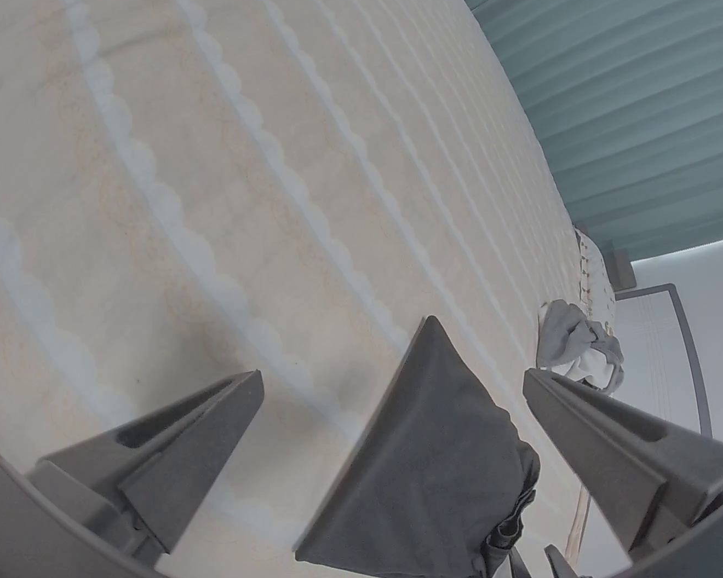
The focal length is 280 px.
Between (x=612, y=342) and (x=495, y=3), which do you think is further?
(x=495, y=3)

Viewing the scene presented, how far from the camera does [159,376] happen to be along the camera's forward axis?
0.382ft

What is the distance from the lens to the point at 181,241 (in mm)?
130

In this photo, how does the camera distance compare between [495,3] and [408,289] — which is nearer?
[408,289]

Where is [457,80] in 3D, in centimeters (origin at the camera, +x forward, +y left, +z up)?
(40.9, -17.1, 37.5)

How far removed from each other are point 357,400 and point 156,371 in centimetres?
12.3

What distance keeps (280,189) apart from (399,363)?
155 mm

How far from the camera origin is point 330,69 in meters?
0.20

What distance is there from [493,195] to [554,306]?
263mm

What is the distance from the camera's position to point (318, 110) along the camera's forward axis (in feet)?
0.64

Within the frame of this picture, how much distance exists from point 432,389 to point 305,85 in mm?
263

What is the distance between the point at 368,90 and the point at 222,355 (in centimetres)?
25.8

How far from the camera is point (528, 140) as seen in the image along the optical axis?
0.79m

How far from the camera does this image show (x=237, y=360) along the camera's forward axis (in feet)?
0.47

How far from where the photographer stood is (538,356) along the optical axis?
0.45 m

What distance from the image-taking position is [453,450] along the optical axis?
228 millimetres

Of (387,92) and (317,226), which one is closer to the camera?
(317,226)

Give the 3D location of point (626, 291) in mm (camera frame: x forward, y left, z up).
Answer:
(1151, -1402, -74)

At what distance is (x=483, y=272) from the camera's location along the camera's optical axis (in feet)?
1.12

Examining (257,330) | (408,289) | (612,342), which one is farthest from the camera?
(612,342)

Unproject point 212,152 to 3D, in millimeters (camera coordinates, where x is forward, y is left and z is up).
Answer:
(142, 88, 75)

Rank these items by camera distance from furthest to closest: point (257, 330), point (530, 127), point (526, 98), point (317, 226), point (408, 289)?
point (526, 98) → point (530, 127) → point (408, 289) → point (317, 226) → point (257, 330)

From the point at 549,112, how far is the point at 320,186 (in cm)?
154.8
